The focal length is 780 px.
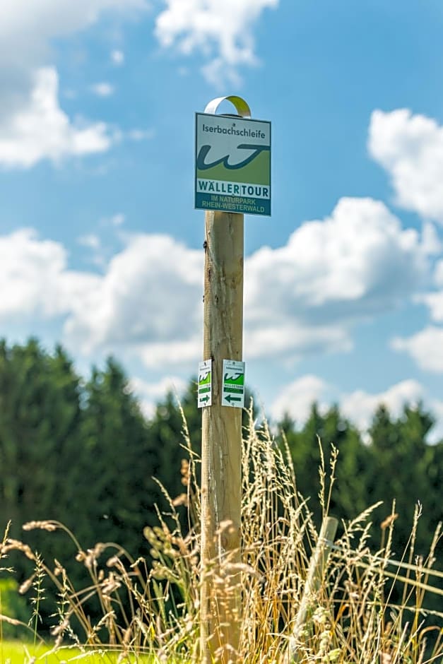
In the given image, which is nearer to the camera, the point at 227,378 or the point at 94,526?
the point at 227,378

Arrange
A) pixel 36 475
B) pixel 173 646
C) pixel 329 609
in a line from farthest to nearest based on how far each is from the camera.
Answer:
pixel 36 475
pixel 329 609
pixel 173 646

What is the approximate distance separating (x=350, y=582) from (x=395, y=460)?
16.6ft

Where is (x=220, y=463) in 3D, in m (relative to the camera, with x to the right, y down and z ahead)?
(0.00, 0.48, 2.90)

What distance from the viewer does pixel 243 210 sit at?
10.1 feet

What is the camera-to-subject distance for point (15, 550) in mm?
7188

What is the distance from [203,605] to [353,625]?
32.1 inches

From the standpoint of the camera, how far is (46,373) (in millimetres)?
7863

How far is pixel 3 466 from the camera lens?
24.5 feet

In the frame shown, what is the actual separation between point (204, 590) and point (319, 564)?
51 cm

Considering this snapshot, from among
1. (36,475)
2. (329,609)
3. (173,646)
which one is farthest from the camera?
(36,475)

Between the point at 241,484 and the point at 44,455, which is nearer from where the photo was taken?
the point at 241,484

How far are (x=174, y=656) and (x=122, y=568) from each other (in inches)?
13.3

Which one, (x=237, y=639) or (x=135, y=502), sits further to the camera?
(x=135, y=502)

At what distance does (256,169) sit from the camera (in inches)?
124

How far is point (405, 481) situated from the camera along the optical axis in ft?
24.8

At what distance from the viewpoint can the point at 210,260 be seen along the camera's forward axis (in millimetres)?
3041

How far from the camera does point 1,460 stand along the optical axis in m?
7.48

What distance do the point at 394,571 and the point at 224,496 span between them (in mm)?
4422

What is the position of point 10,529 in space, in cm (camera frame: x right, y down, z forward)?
(-198, 186, 738)

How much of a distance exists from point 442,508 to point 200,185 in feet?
17.8

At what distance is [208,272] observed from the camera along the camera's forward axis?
304cm

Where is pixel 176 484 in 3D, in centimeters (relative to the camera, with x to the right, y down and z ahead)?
(-44, 150, 774)
